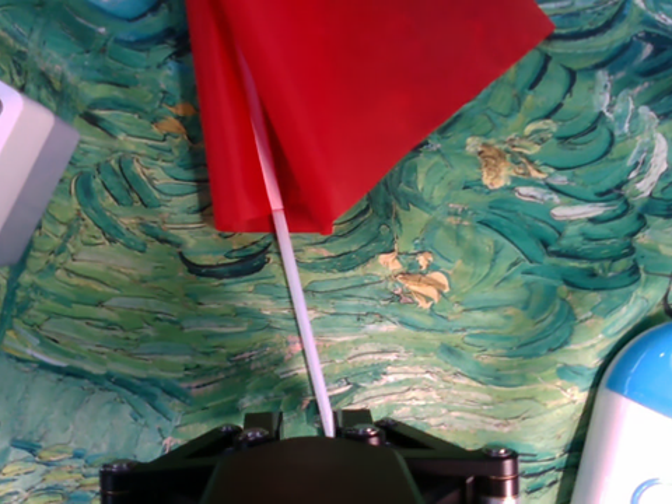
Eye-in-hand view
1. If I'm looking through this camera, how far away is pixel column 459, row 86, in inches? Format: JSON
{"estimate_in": 12.2}
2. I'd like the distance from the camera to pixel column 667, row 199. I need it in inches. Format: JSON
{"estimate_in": 12.7}
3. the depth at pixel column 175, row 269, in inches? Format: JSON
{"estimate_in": 11.7}
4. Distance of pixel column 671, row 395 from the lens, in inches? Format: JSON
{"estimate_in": 11.9}
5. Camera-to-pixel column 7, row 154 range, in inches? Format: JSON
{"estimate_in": 9.0}
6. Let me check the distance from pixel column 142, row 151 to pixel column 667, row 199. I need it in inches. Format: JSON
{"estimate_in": 10.1}
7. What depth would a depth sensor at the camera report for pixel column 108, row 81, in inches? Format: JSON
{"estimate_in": 11.5}
